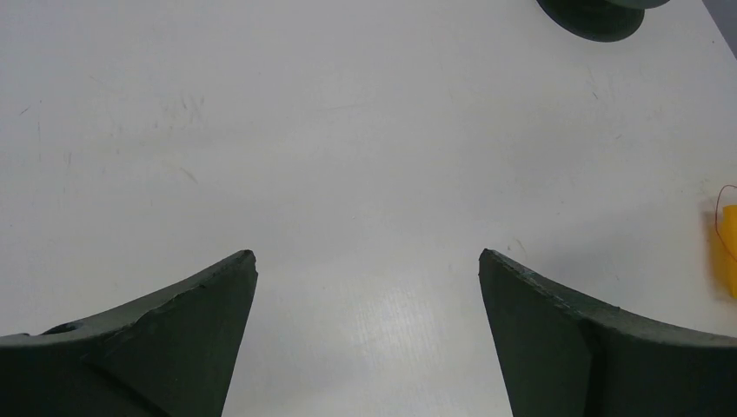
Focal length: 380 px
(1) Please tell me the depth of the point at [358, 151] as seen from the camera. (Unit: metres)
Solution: The camera sees the point at [358, 151] at a depth of 0.456 m.
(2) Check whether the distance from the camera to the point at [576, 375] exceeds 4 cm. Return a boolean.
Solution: True
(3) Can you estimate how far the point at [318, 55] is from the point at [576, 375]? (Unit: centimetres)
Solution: A straight line from the point at [576, 375] to the point at [318, 55] would be 48.9 cm long.
